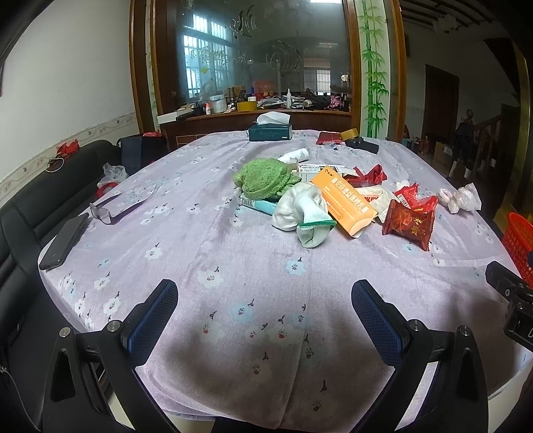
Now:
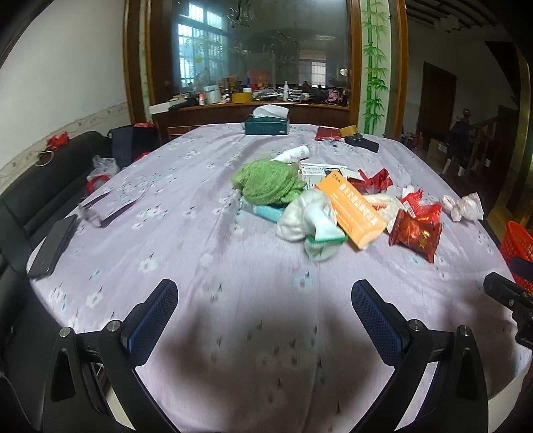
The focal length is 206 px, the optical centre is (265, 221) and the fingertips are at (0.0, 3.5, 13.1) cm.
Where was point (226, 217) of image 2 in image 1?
[226, 211]
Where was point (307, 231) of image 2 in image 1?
[299, 218]
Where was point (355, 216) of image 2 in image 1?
[346, 206]
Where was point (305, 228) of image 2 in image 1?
[297, 216]
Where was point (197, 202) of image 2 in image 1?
[201, 200]
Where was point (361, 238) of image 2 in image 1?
[352, 225]
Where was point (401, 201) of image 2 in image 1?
[395, 194]
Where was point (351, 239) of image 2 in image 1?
[341, 227]
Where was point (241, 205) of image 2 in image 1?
[241, 201]
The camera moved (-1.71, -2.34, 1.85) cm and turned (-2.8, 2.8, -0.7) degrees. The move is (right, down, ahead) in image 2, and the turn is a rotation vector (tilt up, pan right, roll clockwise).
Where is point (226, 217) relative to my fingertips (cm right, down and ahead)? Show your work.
Match in image 1: (226, 211)
Lens distortion: small
Corrected for the turn = (226, 211) rotated by (2.8, -2.8, 0.7) degrees = (215, 200)
Parallax in y = 200 - 217 = -17 px
Pixels from centre = 200 - 221 = -21 px
Depth = (focal length × move down - pixels from centre × move ahead) / parallax = (206 × (-2.34) - (-21) × 1.85) / (-17) = (-482.04 - (-38.85)) / (-17) = -443.19 / (-17) = 26.1 cm
Right of the camera = (x - centre x) × depth / focal length = (226 - 265) × 26.1 / 206 = -4.9 cm
Down from the camera = (y - centre y) × depth / focal length = (217 - 221) × 26.1 / 206 = -0.5 cm
Offset = (right, down, depth) - fingertips = (-4.9, -0.5, 26.1) - (0.0, 3.5, 13.1) = (-4.9, -4.0, 13.0) cm
Between the fingers? no
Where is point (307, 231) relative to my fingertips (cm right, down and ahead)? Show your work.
Match in image 1: (299, 218)
Lens distortion: small
Corrected for the turn = (299, 218) rotated by (2.8, -2.8, 0.7) degrees = (289, 208)
Parallax in y = 208 - 231 = -23 px
Pixels from centre = 208 - 221 = -13 px
Depth = (focal length × move down - pixels from centre × move ahead) / parallax = (206 × (-2.34) - (-13) × 1.85) / (-23) = (-482.04 - (-24.05)) / (-23) = -457.99 / (-23) = 19.9 cm
Right of the camera ≈ 4.2 cm
Down from the camera ≈ 0.9 cm
Offset = (right, down, depth) - fingertips = (4.2, 0.9, 19.9) - (0.0, 3.5, 13.1) = (4.2, -2.6, 6.8) cm
Between the fingers? no
